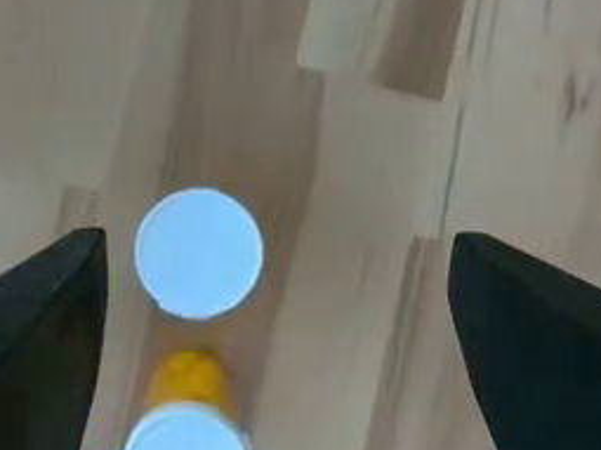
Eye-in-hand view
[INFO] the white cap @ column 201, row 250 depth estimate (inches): 5.9
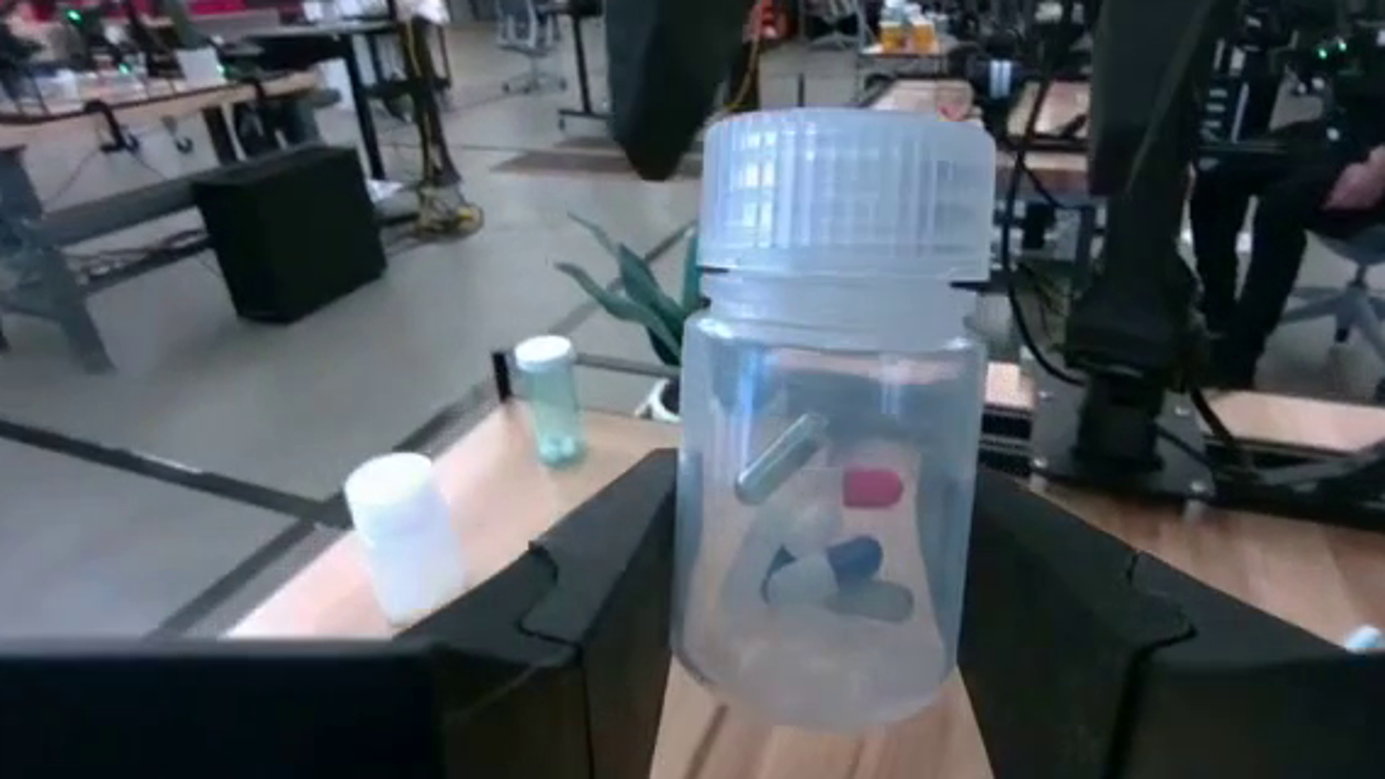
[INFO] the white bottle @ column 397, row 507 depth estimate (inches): 11.4
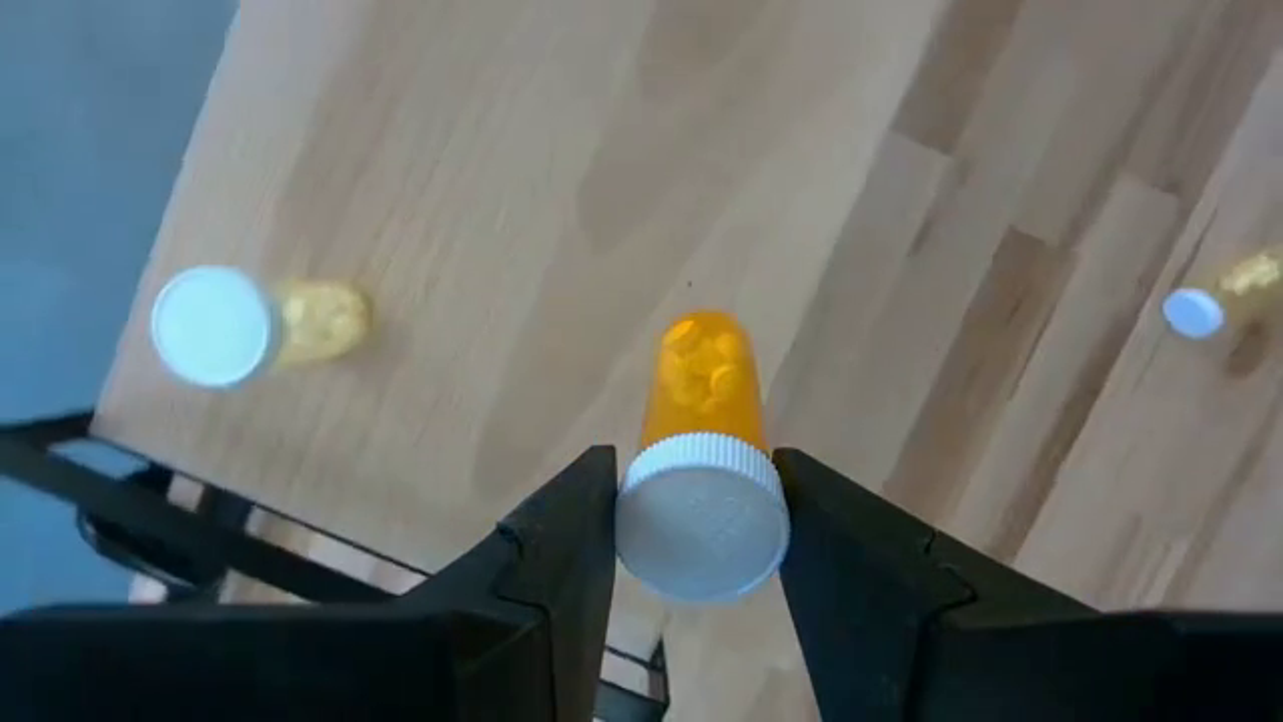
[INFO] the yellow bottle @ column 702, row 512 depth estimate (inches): 3.5
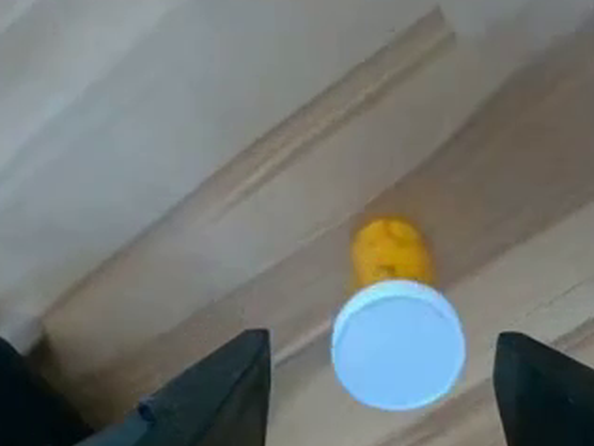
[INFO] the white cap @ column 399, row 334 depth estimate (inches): 4.5
